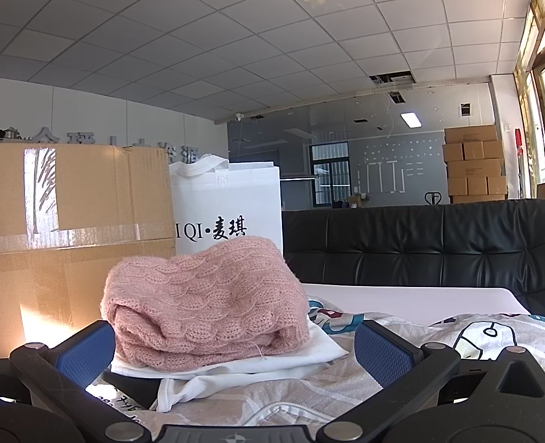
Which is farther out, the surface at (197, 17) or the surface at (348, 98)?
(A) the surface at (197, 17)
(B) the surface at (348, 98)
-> B
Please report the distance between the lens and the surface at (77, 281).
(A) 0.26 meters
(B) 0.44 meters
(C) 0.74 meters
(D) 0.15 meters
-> B
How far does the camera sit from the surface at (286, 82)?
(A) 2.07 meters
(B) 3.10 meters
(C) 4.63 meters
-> C
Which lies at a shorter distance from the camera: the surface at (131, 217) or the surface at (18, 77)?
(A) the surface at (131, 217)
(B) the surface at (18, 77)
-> A
